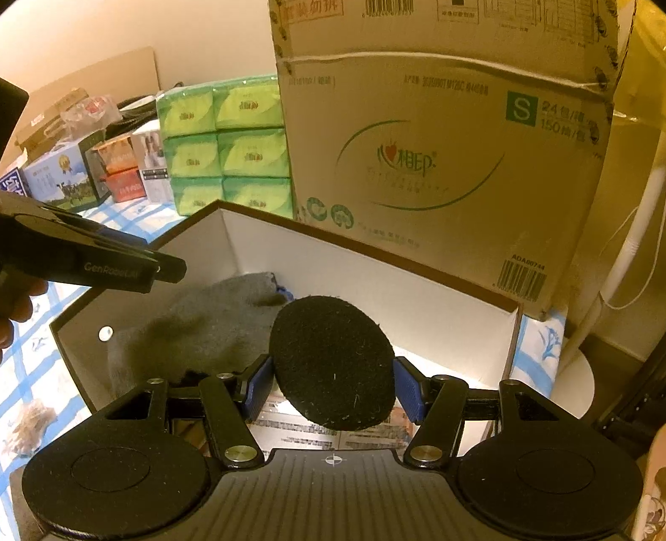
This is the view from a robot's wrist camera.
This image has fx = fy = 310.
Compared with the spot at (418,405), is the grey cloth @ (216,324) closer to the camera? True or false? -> false
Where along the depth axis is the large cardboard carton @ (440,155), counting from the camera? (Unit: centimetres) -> 30.1 centimetres
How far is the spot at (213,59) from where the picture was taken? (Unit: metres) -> 1.098 metres
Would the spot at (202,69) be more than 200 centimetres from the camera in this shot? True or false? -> false
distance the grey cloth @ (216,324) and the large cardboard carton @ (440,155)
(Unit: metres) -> 0.291 metres
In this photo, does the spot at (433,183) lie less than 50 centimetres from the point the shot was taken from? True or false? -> true
